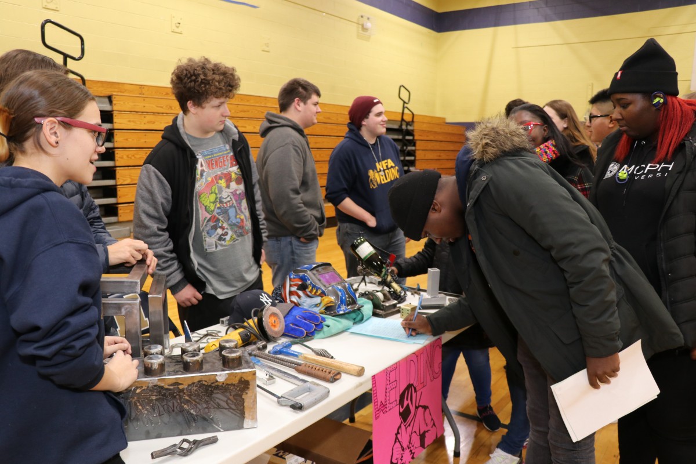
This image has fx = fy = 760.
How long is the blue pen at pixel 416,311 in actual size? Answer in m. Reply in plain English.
Best guess, 0.15 metres.
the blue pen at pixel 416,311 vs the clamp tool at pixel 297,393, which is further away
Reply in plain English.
the blue pen
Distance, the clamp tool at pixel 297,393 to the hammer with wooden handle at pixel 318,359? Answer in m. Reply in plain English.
It's about 0.21 metres.
